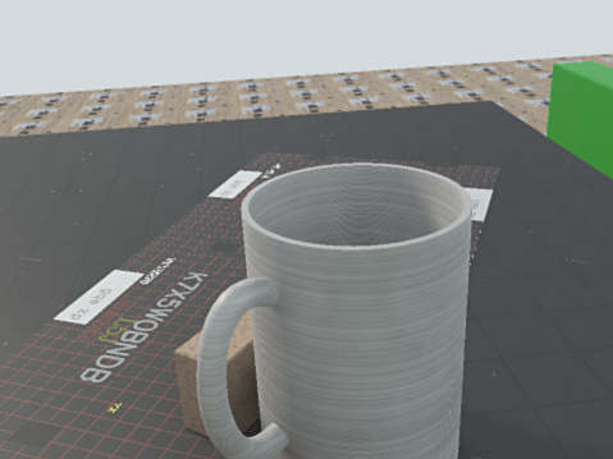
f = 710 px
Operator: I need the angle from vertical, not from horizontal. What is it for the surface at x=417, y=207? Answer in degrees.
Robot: About 0°
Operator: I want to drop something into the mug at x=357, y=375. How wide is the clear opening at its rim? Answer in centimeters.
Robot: About 7.8 centimetres
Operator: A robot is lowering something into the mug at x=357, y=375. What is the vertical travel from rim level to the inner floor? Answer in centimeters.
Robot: About 10.3 centimetres
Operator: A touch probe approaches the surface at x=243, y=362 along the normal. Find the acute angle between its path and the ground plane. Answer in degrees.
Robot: About 0°
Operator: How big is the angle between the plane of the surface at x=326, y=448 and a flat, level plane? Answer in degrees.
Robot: About 90°
